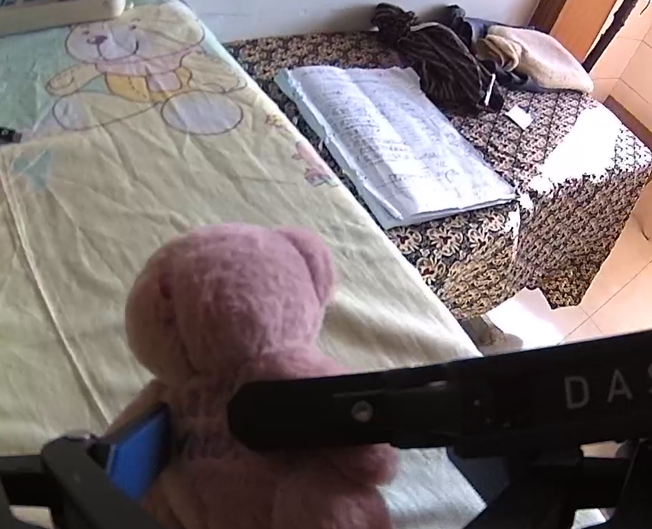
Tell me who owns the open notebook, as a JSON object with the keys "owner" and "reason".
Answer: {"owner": null, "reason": "The photo can't show who owns the notebook."}
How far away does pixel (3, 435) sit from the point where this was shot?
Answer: 20.7 cm
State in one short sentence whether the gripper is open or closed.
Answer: The gripper is partly open, with its jaws around a soft toy.
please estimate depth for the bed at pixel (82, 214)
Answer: 30.6 cm
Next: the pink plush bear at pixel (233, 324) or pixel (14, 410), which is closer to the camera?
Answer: the pink plush bear at pixel (233, 324)
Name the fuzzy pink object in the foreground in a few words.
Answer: A plush toy bear
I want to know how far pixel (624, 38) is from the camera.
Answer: 184.9 cm
